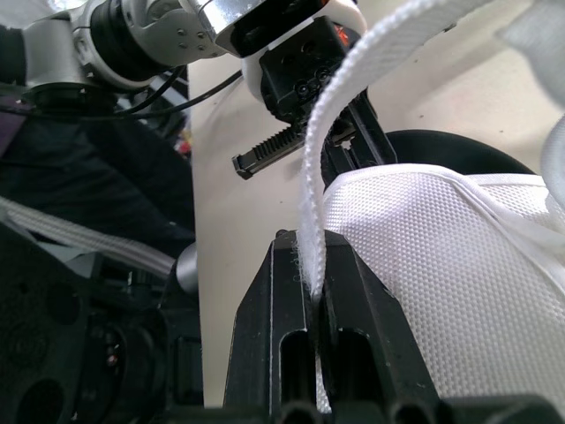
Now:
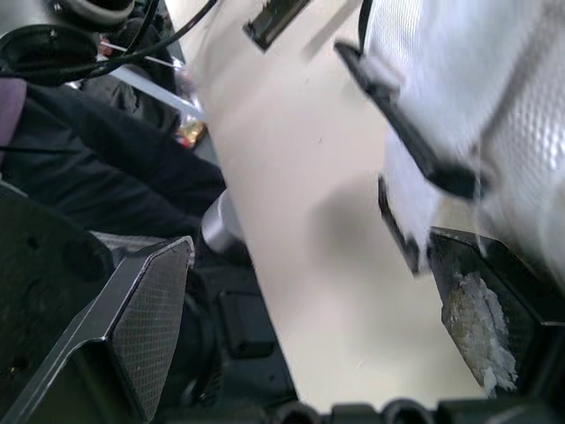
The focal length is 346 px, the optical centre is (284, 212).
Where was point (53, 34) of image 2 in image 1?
[83, 91]
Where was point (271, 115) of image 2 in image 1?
[254, 212]
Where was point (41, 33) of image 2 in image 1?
[72, 89]
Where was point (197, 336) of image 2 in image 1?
[149, 376]
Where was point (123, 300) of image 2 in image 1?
on the gripper
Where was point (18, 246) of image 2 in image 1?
[10, 292]
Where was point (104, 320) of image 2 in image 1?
on the gripper
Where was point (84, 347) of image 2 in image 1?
on the gripper
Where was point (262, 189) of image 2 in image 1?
[231, 277]
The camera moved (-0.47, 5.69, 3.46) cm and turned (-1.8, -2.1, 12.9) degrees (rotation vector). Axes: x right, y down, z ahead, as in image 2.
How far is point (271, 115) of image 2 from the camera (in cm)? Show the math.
Same point in image 1: (254, 212)
Lens distortion: small
With the camera's turn undone = (254, 212) rotated by (1.8, 2.1, -12.9) degrees = (266, 206)
Disparity in y = 206 − 115 = 91 px
Pixels from centre = 206 − 212 = -6 px
Depth = (focal length × move down − pixels from centre × move ahead) ÷ disparity = (346 × 5.69 − (-6) × 3.46) ÷ 91 = (1968.74 − (-20.76)) ÷ 91 = 1989.5 ÷ 91 = 21.9 cm
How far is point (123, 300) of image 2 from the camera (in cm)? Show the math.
Same point in image 1: it moves with the camera, so can't triangulate
Depth ≈ 6.7 cm
